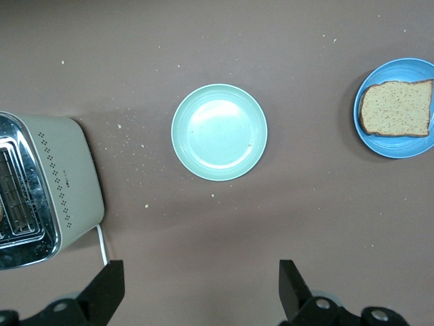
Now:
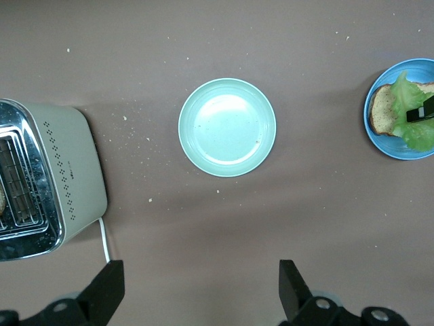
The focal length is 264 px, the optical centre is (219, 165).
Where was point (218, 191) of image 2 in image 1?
[212, 195]
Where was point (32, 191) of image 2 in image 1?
[28, 201]
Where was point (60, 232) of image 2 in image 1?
[56, 240]
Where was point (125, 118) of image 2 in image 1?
[119, 126]
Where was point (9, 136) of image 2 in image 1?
[5, 148]
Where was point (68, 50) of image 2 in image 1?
[62, 62]
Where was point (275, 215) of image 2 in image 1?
[270, 217]
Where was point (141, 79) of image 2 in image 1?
[134, 88]
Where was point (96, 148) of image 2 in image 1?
[92, 156]
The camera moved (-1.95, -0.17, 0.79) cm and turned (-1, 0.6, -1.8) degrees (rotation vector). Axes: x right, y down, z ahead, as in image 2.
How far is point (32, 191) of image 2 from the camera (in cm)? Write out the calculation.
Same point in image 1: (28, 201)
Lens distortion: small
With the camera's turn undone = (28, 201) rotated by (1, -0.6, 1.8) degrees = (23, 190)
Disparity in x = 23 − 32 = -9 px, too small to triangulate
Estimated depth ≈ 39.7 cm
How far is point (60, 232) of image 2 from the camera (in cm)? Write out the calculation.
Same point in image 1: (56, 240)
Lens distortion: small
With the camera's turn undone = (56, 240) rotated by (1, -0.6, 1.8) degrees = (51, 230)
Disparity in x = 51 − 60 = -9 px, too small to triangulate
Estimated depth ≈ 41.2 cm
